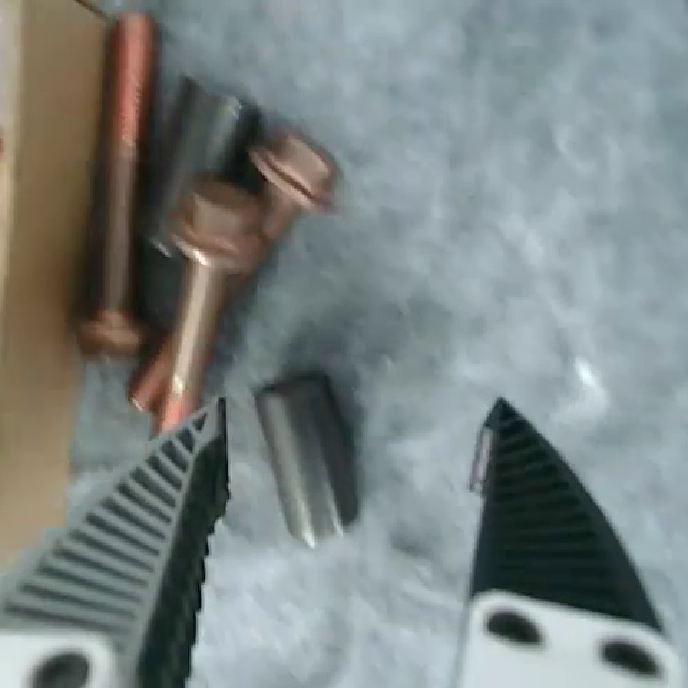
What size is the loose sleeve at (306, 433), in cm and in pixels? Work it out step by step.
Actual size: about 3.9 cm
Edge pixels: (291, 375), (332, 533)
Apparent size = sqrt((332 - 291)^2 + (533 - 375)^2) = 163 px
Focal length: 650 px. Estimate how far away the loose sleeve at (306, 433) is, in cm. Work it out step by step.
Depth = focal length * actual size / apparent size = 650 * 3.9 / 163 = 15.6 cm
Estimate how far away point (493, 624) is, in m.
0.075
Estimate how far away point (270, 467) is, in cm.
16.1
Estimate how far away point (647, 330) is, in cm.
13.4
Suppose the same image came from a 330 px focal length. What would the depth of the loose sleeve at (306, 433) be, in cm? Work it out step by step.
Depth = focal length * actual size / apparent size = 330 * 3.9 / 163 = 7.9 cm
